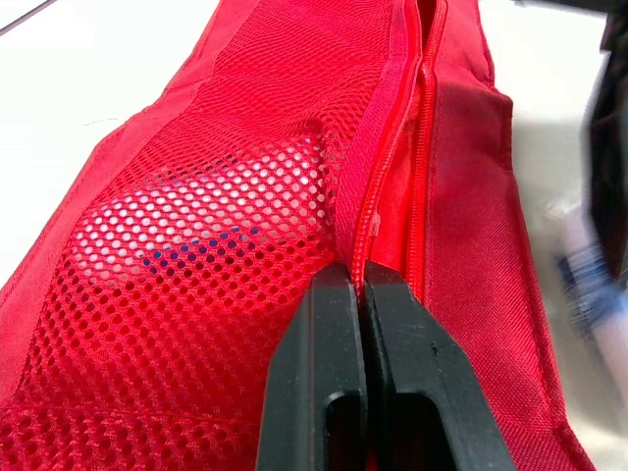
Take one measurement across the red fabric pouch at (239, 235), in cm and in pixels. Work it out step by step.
Physical size ≈ 18.0 cm
Edge pixels: (40, 235), (526, 235)
Size in pixels = 526 - 40 = 486 px
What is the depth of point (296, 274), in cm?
10.4
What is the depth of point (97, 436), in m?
0.087
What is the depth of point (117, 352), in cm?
9.7
